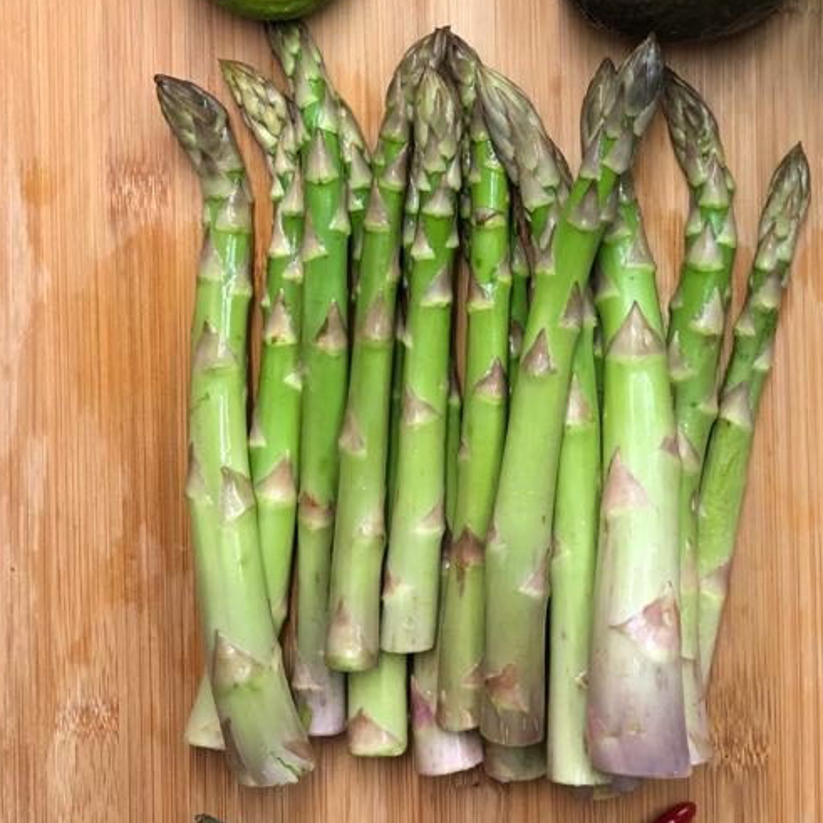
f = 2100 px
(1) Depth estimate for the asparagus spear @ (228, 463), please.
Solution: 60.2 cm
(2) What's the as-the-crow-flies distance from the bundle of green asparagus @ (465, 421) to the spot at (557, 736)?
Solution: 9.3 cm
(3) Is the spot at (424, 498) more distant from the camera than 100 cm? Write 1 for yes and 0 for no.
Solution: 0
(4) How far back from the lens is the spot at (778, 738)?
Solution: 61.3 cm
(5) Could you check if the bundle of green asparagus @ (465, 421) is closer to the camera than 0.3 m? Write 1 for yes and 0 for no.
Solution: 0
